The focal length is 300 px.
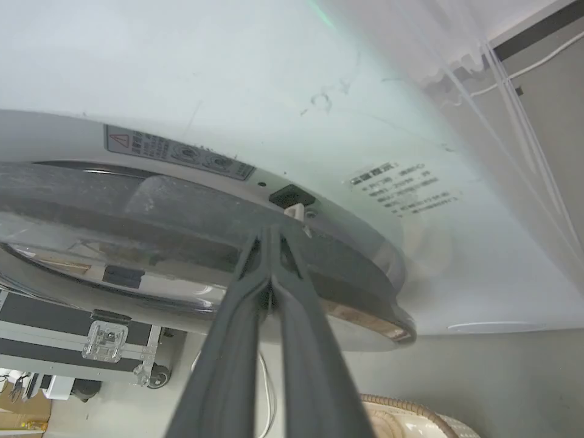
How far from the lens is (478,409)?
0.472 meters

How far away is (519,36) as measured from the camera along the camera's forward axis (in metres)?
0.603

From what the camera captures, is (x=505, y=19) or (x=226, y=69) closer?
(x=226, y=69)

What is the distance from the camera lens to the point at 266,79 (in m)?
0.090

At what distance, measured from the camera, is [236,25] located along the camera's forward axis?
7.6 centimetres

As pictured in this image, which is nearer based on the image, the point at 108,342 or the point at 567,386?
the point at 567,386

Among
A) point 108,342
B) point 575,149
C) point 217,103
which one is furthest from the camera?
point 108,342

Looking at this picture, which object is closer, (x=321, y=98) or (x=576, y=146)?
(x=321, y=98)

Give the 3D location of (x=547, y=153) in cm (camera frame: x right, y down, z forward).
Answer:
(43.7, -11.2, 53.8)

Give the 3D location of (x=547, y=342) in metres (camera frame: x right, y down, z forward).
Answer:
(0.363, 0.176, 0.446)

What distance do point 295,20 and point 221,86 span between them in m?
0.031

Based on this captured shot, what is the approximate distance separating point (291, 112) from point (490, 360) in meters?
0.557

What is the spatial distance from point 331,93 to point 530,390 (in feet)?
1.812

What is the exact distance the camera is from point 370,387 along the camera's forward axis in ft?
1.990

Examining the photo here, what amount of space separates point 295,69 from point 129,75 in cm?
5.3

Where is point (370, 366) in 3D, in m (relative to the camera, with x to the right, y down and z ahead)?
(0.157, 0.298, 0.621)

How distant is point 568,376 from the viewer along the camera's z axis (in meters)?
0.418

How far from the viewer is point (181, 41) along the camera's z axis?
8.0 centimetres

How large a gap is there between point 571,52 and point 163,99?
2.542ft

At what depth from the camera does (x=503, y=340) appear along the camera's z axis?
48.5 centimetres

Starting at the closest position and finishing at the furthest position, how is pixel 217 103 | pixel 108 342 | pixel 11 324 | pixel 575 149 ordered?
pixel 217 103 → pixel 575 149 → pixel 11 324 → pixel 108 342

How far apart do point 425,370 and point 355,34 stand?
60.5cm

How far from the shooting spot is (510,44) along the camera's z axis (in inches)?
24.66
